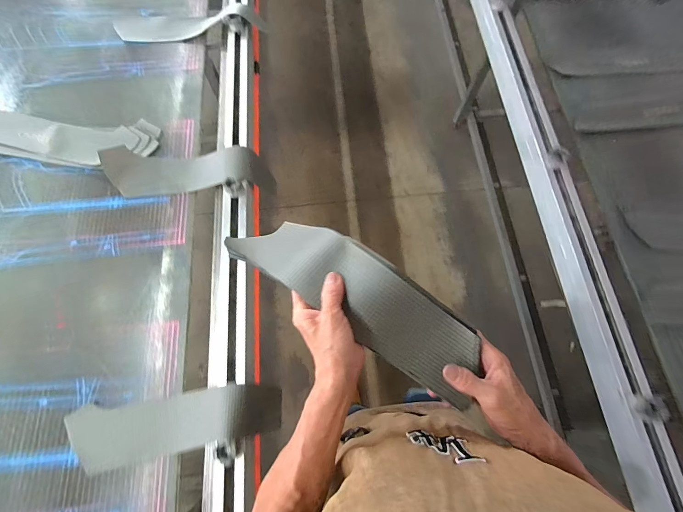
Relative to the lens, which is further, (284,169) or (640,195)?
(284,169)

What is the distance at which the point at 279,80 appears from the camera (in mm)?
1621

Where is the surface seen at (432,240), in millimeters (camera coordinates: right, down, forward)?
(412, -70, 1431)

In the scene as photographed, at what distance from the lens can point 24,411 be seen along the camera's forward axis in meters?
0.558

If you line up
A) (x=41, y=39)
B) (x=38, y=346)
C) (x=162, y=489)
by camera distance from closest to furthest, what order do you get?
(x=162, y=489), (x=38, y=346), (x=41, y=39)

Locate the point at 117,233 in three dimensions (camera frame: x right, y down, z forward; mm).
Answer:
(-483, -49, 678)

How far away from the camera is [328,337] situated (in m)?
0.340

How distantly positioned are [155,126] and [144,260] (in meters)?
0.328

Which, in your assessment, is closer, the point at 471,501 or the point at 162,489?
the point at 471,501

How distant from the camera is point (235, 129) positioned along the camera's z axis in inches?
28.59

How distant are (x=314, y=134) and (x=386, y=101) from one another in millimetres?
432

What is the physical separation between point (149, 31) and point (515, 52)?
963 millimetres

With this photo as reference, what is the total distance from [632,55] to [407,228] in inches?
34.53

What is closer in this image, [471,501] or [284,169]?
[471,501]

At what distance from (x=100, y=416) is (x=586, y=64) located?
1.426 meters

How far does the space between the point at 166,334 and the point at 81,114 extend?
1.883 feet

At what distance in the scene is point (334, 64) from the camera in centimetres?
174.1

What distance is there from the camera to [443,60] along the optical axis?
1.633m

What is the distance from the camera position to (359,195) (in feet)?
4.941

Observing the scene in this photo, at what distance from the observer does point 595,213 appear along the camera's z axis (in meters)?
0.703

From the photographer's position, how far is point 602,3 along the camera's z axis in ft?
2.935

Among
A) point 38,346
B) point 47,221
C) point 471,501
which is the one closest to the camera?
point 471,501

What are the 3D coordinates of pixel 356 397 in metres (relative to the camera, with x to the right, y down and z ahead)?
(0.058, 0.557, 1.233)
